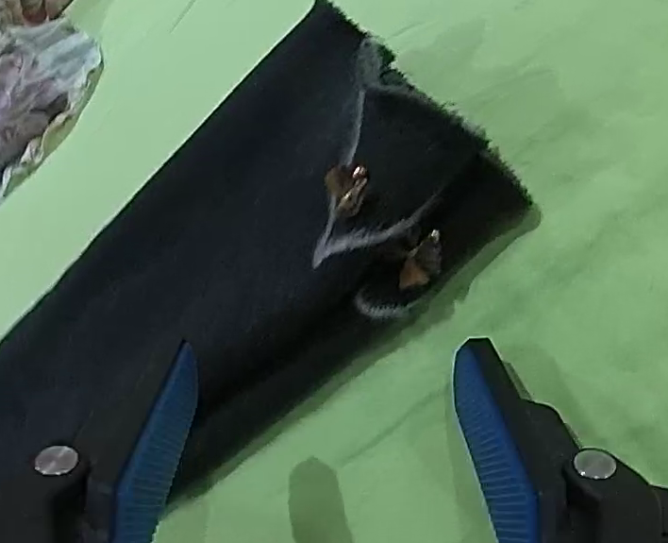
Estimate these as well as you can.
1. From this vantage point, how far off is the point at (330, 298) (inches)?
5.6
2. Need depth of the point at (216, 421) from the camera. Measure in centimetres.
15.6
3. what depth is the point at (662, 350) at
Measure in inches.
3.9
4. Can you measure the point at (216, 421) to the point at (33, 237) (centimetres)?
32.9
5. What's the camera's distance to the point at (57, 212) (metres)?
0.397
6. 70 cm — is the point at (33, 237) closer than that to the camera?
yes
